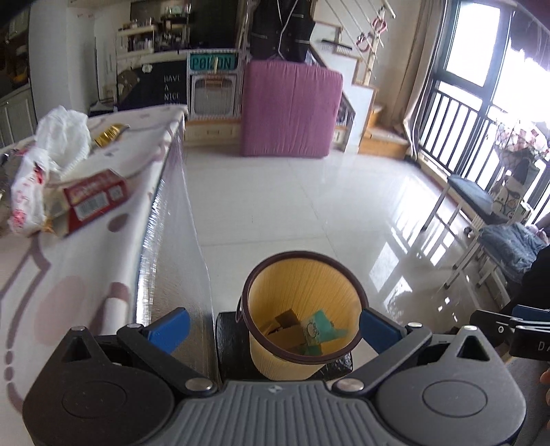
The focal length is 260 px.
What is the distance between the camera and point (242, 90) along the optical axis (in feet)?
5.264

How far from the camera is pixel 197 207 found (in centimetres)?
143.8

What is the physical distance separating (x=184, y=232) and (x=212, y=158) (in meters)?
1.634

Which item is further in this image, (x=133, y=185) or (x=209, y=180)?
(x=209, y=180)

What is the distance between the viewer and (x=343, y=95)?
1.852 metres

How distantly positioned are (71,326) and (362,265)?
4.233 ft

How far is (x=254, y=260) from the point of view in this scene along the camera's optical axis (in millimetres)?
1210

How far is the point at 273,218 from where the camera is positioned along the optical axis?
4.739 ft

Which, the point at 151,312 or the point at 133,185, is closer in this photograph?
the point at 151,312

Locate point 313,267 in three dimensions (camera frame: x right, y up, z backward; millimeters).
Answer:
(87, -38, -569)

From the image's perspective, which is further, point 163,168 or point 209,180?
point 209,180

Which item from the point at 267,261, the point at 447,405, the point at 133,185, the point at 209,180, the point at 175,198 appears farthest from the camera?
the point at 209,180

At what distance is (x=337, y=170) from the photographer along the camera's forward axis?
198.0 centimetres

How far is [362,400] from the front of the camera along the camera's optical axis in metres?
0.054

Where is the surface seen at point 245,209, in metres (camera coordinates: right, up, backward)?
(-0.165, 0.235, -1.467)

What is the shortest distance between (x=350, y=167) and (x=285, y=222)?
1.013 meters

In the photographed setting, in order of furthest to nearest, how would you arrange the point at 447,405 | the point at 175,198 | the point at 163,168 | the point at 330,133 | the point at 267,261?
the point at 330,133 > the point at 267,261 > the point at 175,198 > the point at 163,168 > the point at 447,405

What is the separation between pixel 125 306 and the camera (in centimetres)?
14.7

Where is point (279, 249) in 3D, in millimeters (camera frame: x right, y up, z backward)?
(27, 4, -1278)

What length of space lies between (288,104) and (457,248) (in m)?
1.611

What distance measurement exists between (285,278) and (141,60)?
6.648ft

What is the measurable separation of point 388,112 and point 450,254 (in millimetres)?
1891

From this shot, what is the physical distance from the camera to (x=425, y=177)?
7.357 feet
